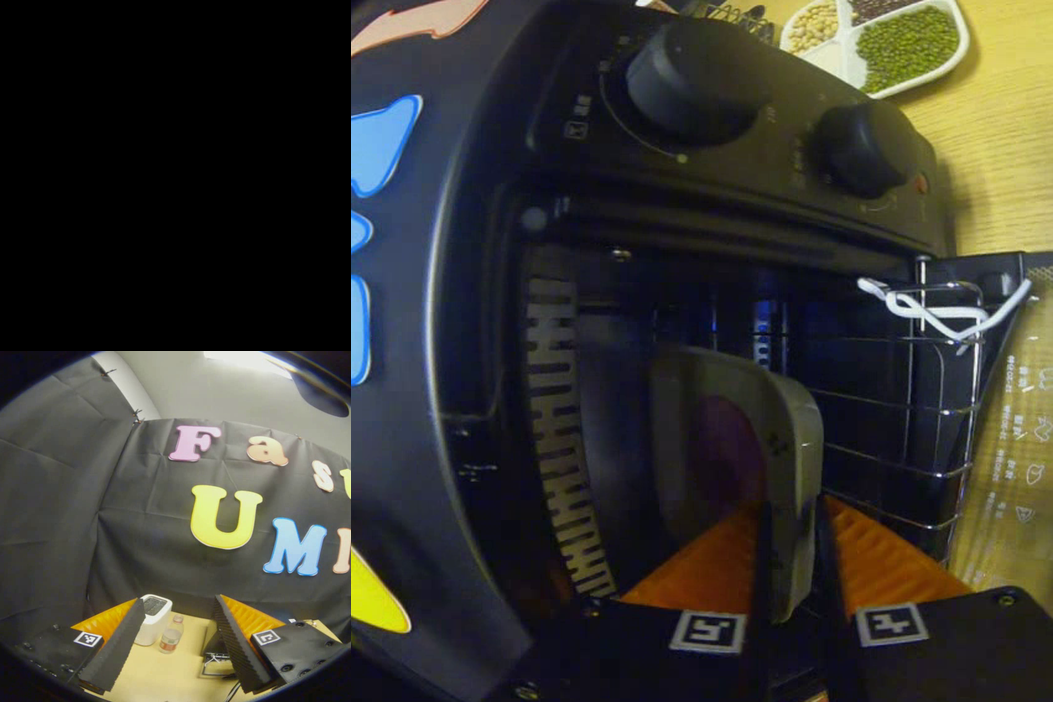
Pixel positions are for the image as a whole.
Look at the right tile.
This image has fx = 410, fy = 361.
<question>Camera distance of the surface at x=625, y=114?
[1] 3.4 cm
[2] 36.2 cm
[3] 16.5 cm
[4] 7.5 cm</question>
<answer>[4] 7.5 cm</answer>
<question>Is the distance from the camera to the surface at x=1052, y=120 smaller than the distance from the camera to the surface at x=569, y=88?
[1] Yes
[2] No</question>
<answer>[2] No</answer>
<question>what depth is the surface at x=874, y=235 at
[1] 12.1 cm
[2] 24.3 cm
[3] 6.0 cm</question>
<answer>[1] 12.1 cm</answer>
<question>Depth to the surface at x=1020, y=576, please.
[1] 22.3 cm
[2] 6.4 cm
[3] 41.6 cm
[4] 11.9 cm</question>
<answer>[4] 11.9 cm</answer>
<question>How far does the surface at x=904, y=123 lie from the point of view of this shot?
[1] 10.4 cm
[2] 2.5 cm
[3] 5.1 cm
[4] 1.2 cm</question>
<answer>[1] 10.4 cm</answer>
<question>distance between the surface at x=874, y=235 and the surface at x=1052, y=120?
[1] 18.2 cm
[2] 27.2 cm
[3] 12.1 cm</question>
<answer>[3] 12.1 cm</answer>
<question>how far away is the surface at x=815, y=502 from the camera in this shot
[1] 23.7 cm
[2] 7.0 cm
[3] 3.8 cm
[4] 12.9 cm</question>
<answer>[4] 12.9 cm</answer>
